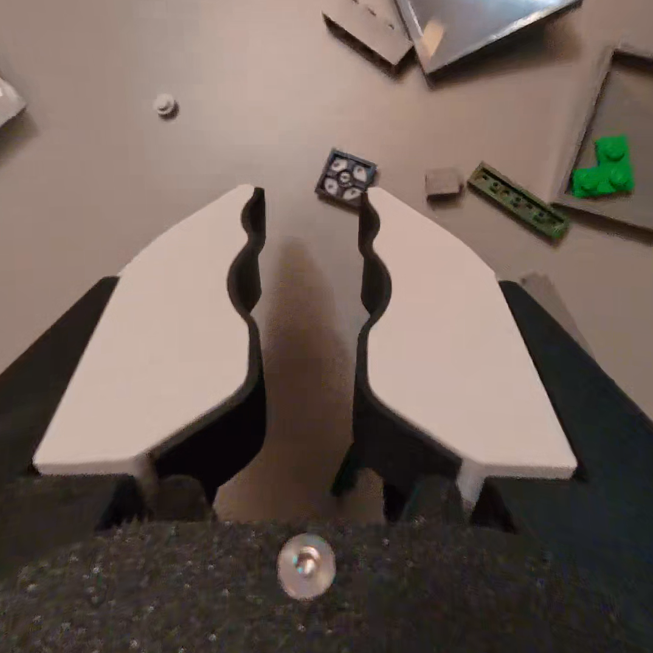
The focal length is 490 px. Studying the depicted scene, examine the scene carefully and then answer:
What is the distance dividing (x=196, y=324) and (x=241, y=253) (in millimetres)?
21

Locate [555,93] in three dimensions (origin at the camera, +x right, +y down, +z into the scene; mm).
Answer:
(74, -76, 148)

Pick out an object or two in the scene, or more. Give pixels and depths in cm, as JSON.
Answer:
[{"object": "dark green plate", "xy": [518, 207], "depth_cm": 14.9}, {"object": "round stud", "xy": [166, 104], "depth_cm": 16.0}, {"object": "small dark square tile", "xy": [345, 179], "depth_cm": 15.6}]

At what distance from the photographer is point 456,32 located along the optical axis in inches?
5.79

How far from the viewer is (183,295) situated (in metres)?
0.088

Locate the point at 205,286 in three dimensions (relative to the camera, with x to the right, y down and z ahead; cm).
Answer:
(-2.3, -0.8, 9.0)

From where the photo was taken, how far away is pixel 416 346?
0.268ft

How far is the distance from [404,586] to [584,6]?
0.578 feet

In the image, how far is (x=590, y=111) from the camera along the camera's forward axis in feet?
0.447

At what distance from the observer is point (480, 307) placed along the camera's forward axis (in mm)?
89

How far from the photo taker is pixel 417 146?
155mm

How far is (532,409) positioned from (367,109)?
119mm

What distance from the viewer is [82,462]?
0.066 meters

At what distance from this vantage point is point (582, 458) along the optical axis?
0.227 ft
